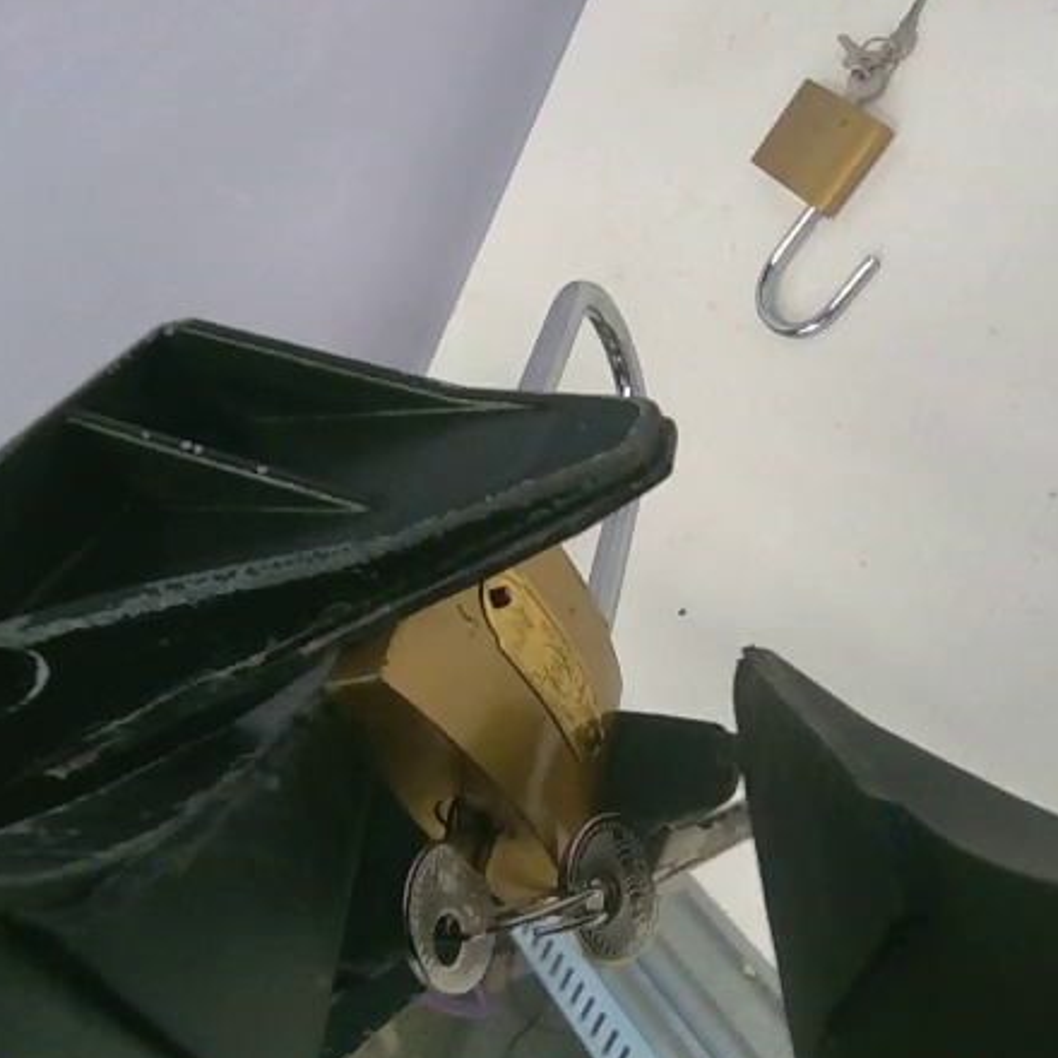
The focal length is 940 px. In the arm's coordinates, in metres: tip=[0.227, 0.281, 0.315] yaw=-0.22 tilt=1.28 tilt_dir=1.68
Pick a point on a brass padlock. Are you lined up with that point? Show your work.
Brass padlock: at (484, 696)
Going straight down, the gripper lands at: (557, 668)
Gap right in the image ≈ 0.013 m (measured in the arm's xy plane; from this camera angle, the point appears left of the landing spot)
Gap up in the image ≈ -0.007 m
Image right, in the arm's axes = (cos(yaw), sin(yaw)) = (cos(-0.22), sin(-0.22)) = (0.976, -0.218)
Image up, in the arm's axes = (-sin(yaw), cos(yaw)) = (0.218, 0.976)
Move = gap right × image right + gap up × image up = 0.013 × (0.976, -0.218) + (-0.007) × (0.218, 0.976) = (0.011, -0.010) m
New position = tip + move = (0.227, 0.281) + (0.011, -0.010) = (0.238, 0.271) m
Distance to move = √(0.011² + (-0.010)²) = 0.015 m
Lined up (within 0.02 m)? 0.015 < 0.02, so yes
